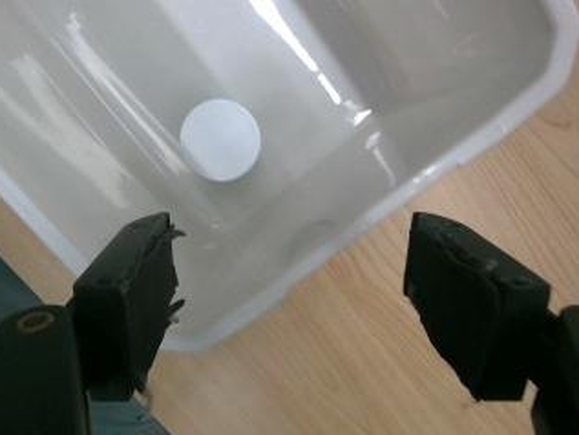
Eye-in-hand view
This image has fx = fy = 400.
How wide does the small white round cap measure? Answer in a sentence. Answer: Width-wise, the small white round cap comes in at 4.0 centimetres.
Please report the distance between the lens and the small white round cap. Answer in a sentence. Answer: The small white round cap is at a depth of 19.7 centimetres.
